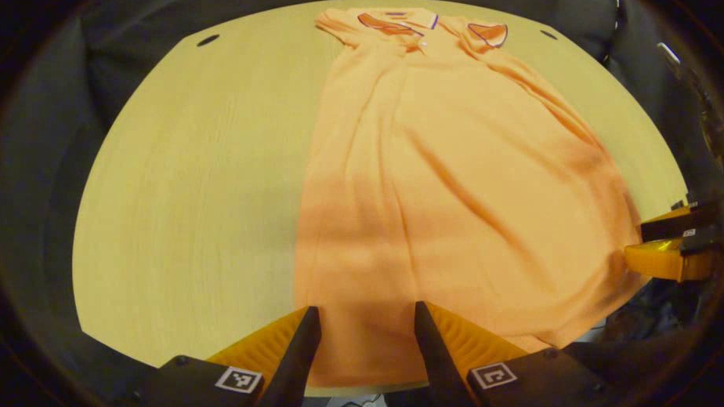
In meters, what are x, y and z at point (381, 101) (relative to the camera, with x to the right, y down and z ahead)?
(0.019, -0.112, 0.224)

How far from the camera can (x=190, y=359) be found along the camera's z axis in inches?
2.39

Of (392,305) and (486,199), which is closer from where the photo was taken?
(392,305)

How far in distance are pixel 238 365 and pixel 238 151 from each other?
20.3 centimetres

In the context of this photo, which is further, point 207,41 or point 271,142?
point 207,41

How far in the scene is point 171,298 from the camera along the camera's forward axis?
151 mm

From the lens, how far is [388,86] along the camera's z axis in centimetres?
23.6

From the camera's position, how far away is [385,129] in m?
0.207

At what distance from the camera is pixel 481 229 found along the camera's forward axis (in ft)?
0.538

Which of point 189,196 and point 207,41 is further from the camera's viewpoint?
point 207,41

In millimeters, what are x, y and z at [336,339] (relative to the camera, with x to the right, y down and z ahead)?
(-16, 98, 137)

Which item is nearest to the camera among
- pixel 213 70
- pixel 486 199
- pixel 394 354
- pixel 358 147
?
pixel 394 354

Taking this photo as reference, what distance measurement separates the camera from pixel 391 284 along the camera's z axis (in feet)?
0.496

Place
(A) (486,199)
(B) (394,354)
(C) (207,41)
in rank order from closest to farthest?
(B) (394,354)
(A) (486,199)
(C) (207,41)

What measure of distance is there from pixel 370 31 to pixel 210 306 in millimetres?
433

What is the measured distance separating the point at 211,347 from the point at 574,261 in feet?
0.968

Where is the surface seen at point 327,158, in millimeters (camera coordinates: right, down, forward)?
(-28, -41, 197)

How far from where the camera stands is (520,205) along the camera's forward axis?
0.170m

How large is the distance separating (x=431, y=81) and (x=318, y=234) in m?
0.218

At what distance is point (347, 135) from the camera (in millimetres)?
206

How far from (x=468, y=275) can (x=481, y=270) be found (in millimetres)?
11

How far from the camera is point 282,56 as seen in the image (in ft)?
0.981

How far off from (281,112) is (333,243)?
0.539ft
